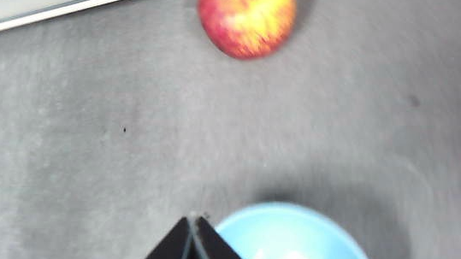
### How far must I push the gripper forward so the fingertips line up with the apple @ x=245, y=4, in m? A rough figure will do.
0.19 m

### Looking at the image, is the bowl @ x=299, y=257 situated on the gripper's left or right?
Right

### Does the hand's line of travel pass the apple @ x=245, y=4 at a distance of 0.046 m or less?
No

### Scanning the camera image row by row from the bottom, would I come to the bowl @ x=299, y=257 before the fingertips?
Yes

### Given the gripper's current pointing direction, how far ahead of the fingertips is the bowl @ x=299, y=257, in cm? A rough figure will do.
12 cm

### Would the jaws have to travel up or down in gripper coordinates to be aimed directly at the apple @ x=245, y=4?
Up

